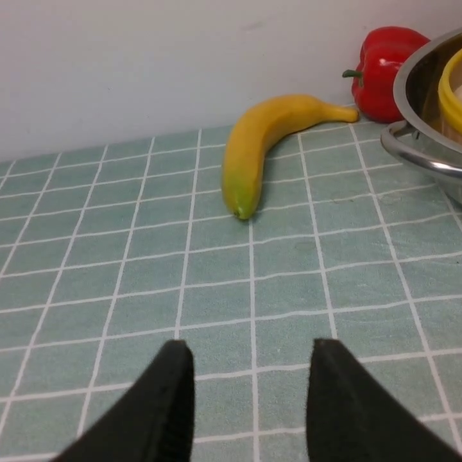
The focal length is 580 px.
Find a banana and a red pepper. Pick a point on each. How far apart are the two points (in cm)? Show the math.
Banana: pixel (285, 114), depth ≈ 50.1 cm
Red pepper: pixel (394, 42), depth ≈ 48.1 cm
Offset in the image plane ≈ 10.4 cm
Depth offset = 50.1 - 48.1 = 2.0 cm
Total distance = sqrt(offset in the image plane^2 + depth offset^2) = sqrt(10.4^2 + 2.0^2) = 10.6 cm
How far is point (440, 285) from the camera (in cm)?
34.5
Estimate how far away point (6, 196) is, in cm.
50.8
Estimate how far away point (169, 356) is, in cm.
10.5
